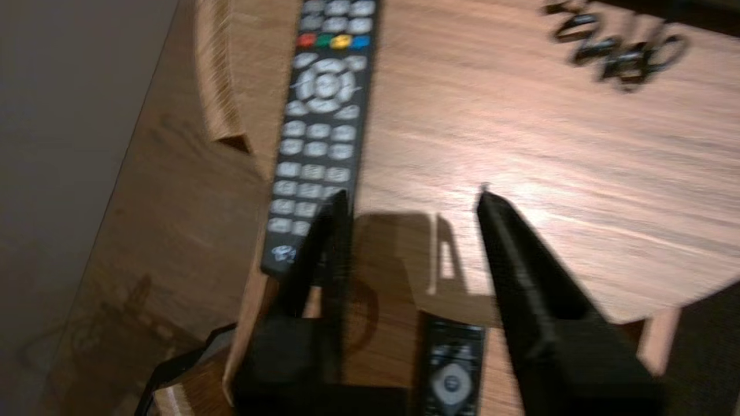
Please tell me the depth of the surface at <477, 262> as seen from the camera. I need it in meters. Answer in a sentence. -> The camera is 0.213 m from the surface at <477, 262>.
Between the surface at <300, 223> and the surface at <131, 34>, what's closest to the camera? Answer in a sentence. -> The surface at <300, 223> is nearer.
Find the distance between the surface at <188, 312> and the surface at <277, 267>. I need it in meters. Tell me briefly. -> Close to 0.731 m.
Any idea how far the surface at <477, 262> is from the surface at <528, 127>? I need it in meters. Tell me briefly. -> ~0.083 m
